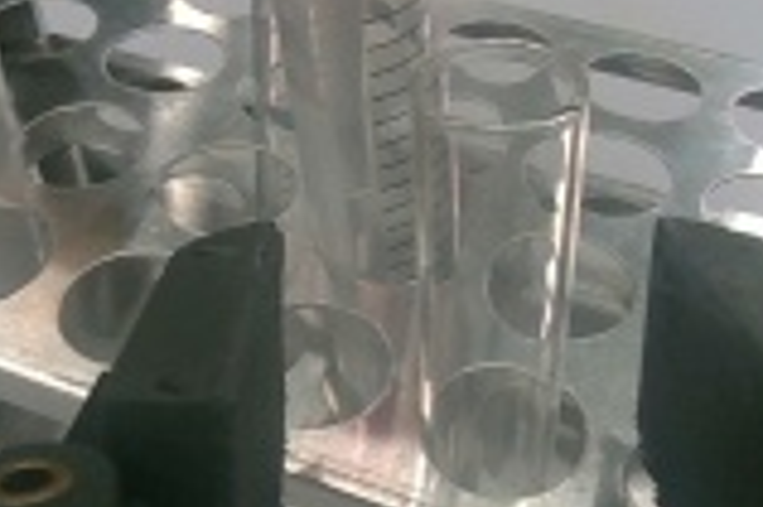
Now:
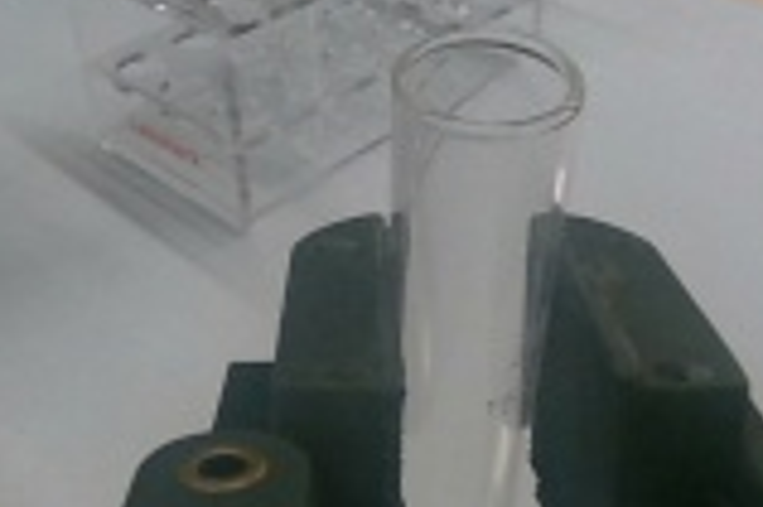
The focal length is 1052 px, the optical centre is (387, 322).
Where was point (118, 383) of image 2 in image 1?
out of view
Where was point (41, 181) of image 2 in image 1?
out of view
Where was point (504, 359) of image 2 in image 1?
moved
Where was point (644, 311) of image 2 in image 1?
on the gripper
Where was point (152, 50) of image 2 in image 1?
out of view
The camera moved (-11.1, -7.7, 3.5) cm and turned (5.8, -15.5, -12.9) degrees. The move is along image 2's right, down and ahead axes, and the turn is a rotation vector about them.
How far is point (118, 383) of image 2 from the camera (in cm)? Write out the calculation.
Match in image 1: out of view, so can't triangulate
Depth by eye: about 28.6 cm
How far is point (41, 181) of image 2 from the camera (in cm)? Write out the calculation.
Match in image 1: out of view, so can't triangulate
Depth by eye: about 35.8 cm
